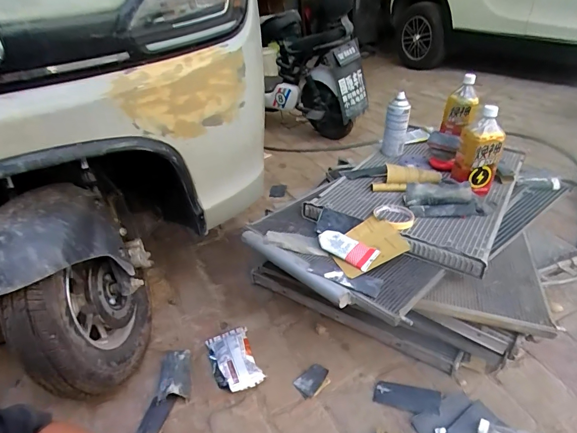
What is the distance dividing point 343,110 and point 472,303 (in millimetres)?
1228

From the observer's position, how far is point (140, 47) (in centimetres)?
68.9

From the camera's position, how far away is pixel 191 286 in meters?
1.19

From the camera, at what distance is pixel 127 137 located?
2.321ft

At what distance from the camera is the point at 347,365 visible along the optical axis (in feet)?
2.97

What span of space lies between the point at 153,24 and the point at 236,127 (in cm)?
25.4

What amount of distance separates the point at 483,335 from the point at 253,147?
25.08 inches

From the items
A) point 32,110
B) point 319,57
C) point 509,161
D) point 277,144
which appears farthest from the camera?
point 277,144

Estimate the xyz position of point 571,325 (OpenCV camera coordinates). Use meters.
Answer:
(0.683, 0.262, 0.917)

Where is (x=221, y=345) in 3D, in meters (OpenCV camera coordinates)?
(-0.168, 0.321, 0.946)

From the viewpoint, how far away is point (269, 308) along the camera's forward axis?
1.09 meters

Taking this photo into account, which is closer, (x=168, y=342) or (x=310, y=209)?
(x=310, y=209)

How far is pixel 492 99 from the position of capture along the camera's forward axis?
2358 millimetres

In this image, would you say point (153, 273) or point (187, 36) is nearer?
point (187, 36)

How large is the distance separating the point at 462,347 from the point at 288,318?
43.9 cm

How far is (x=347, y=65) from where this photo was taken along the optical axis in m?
1.76

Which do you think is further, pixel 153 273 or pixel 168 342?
pixel 153 273

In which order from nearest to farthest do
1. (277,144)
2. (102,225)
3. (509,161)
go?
(102,225), (509,161), (277,144)

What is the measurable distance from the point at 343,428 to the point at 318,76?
152.0 centimetres

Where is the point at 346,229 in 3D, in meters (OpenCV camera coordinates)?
(0.121, 0.028, 0.797)

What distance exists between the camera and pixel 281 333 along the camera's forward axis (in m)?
1.00

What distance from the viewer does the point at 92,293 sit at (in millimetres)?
835

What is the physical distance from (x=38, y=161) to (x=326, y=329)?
0.73 m
